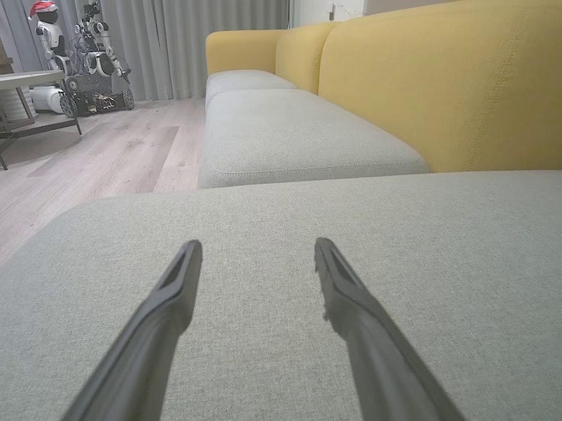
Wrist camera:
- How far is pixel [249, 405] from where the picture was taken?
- Around 18.4 centimeters.
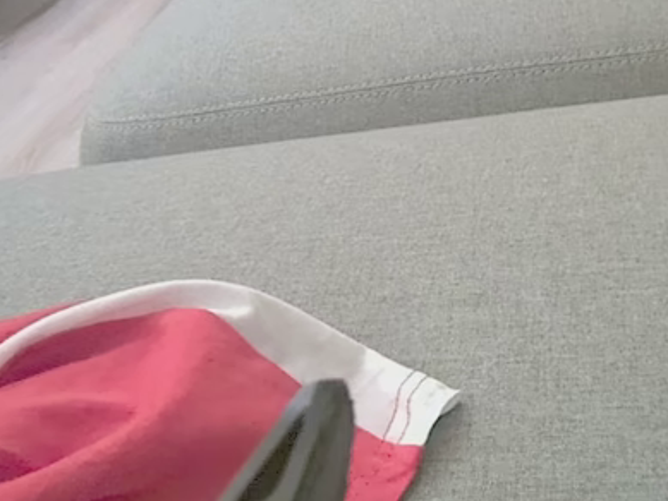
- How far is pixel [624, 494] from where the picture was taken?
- Around 22.3 centimeters.
